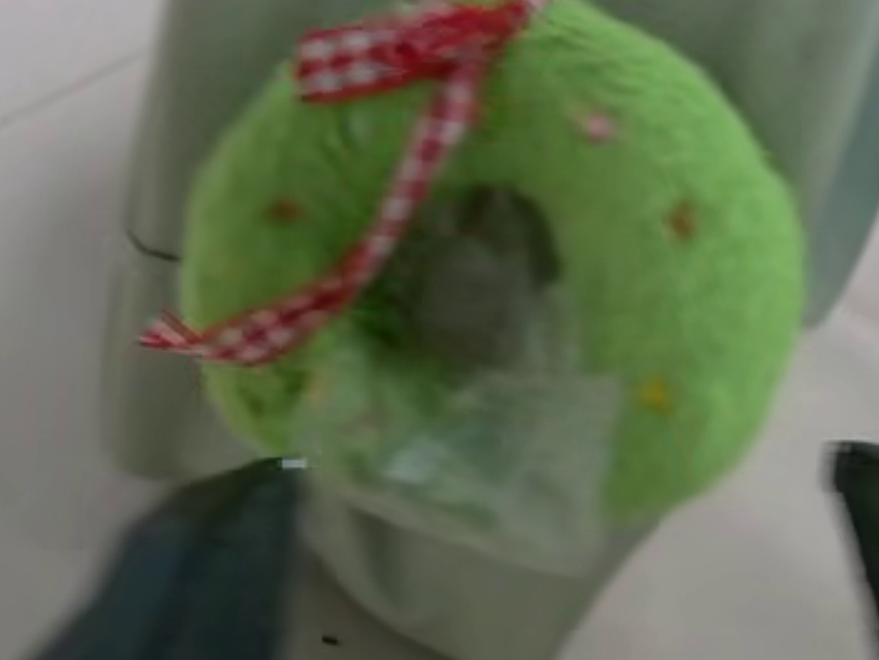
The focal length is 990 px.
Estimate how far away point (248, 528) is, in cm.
8.9
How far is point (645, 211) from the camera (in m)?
0.099
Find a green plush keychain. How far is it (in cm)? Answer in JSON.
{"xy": [640, 273], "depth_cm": 10.1}
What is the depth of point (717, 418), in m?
0.103
